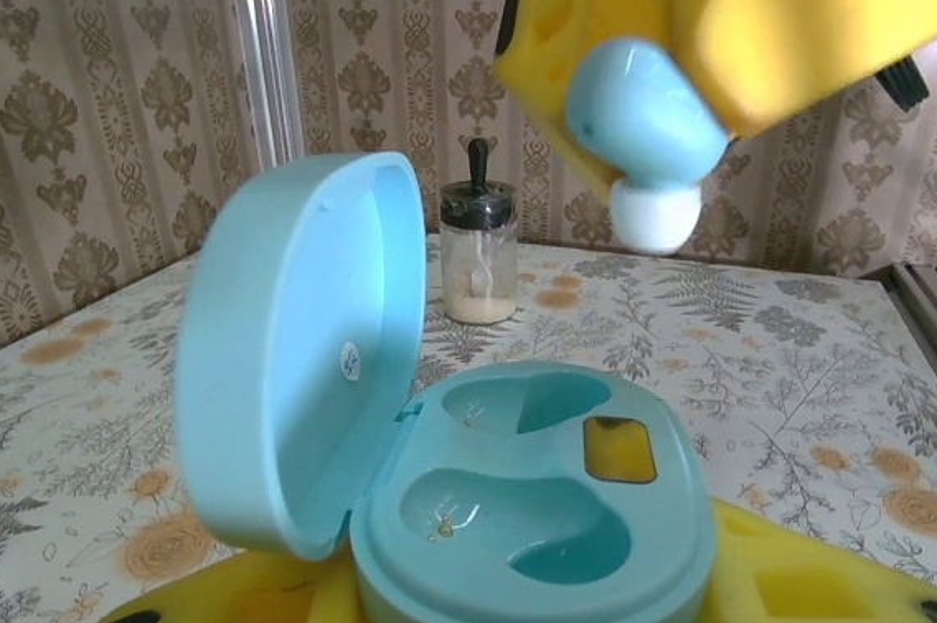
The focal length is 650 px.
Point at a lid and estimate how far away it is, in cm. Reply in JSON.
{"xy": [301, 328], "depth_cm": 7.1}
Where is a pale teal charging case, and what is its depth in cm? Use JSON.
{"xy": [495, 584], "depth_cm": 5.7}
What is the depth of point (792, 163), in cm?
67.4
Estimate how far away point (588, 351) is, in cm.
50.9
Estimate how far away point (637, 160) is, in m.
0.077
